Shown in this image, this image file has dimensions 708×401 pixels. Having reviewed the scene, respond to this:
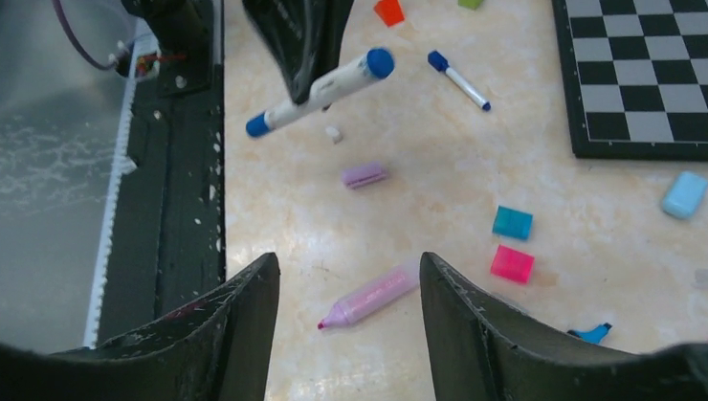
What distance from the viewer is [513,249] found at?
0.359 metres

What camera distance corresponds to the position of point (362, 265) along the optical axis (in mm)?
374

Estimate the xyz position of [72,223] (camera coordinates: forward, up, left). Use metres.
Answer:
(0.443, -0.025, 0.301)

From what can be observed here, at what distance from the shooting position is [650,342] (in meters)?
0.305

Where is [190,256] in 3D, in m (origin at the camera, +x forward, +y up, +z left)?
(0.404, -0.055, 0.159)

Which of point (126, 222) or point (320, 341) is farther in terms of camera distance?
point (126, 222)

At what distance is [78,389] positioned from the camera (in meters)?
0.046

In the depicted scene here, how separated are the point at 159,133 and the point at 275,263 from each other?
0.422 meters

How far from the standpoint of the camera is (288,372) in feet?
1.101

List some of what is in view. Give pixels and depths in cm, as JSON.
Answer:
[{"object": "held marker", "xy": [323, 90], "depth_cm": 22.4}, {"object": "thin blue-capped pen", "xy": [459, 79], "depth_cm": 46.3}, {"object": "uncapped pink highlighter", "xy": [371, 295], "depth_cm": 34.9}]

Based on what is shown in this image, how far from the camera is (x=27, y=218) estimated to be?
45.6cm

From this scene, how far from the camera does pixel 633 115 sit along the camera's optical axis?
1.271 feet

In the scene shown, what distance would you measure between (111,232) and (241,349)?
40.1 cm

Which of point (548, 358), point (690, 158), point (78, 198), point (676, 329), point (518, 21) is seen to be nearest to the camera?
point (548, 358)

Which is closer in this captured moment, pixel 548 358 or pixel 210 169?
pixel 548 358

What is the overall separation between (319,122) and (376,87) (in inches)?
3.15

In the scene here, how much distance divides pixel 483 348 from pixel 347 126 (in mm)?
403

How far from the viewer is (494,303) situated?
0.326ft
